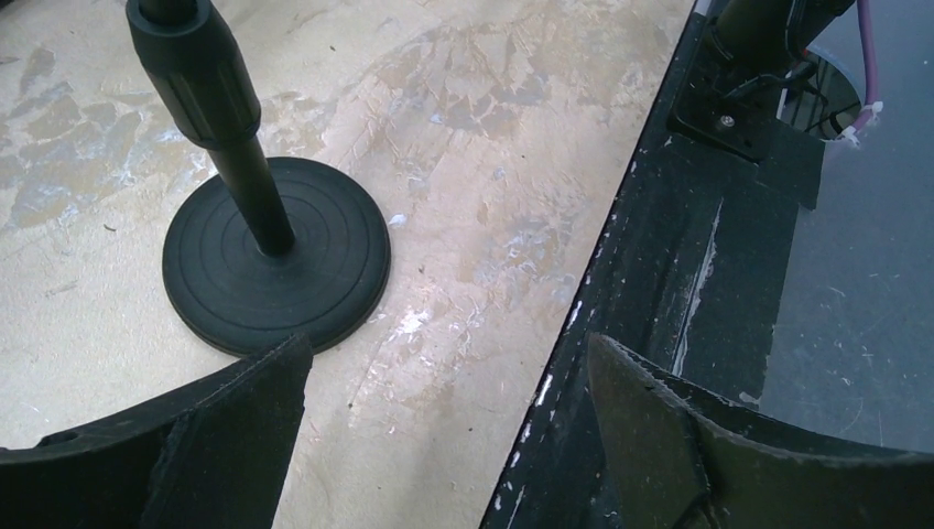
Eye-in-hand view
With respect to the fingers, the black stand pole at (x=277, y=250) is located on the left.
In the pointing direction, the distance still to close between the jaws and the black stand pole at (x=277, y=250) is 0.076 meters.
